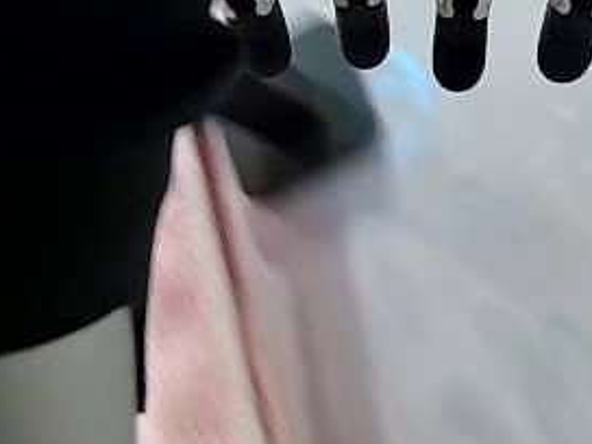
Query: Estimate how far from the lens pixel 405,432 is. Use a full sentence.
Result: From the viewpoint of this photo, pixel 405,432 is 11.2 inches away.
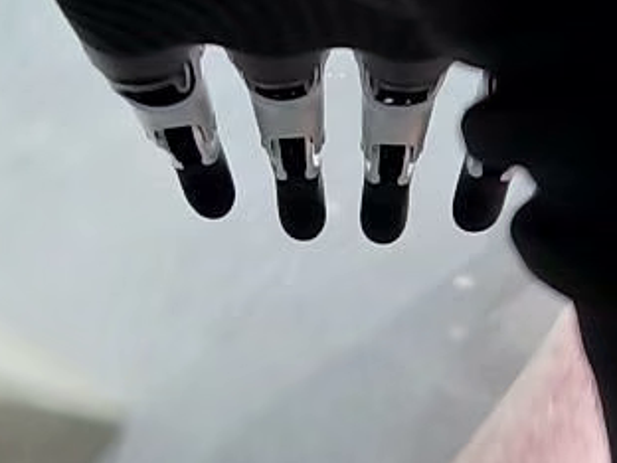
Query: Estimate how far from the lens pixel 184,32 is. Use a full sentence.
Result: From the viewpoint of this photo, pixel 184,32 is 3.6 inches away.
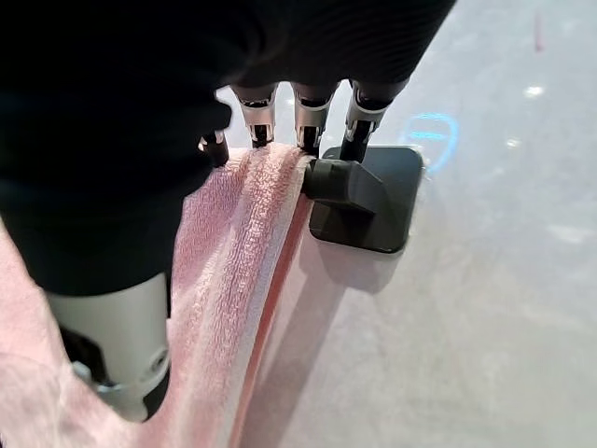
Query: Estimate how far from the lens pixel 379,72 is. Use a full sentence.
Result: From the viewpoint of this photo, pixel 379,72 is 3.4 inches away.
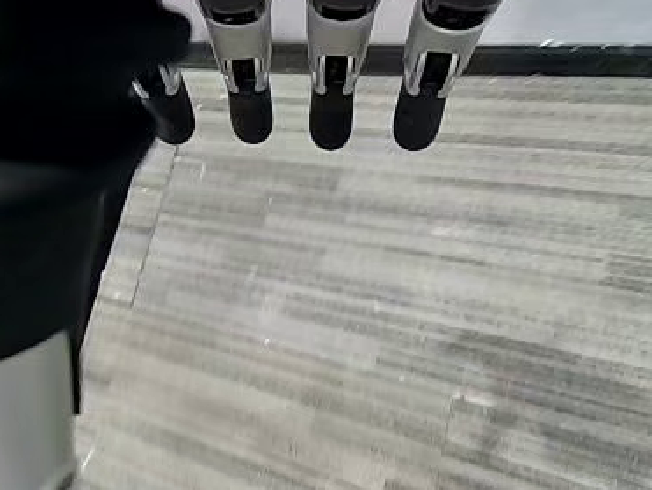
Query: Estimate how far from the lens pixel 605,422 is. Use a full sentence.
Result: From the viewpoint of this photo, pixel 605,422 is 22.3 inches away.
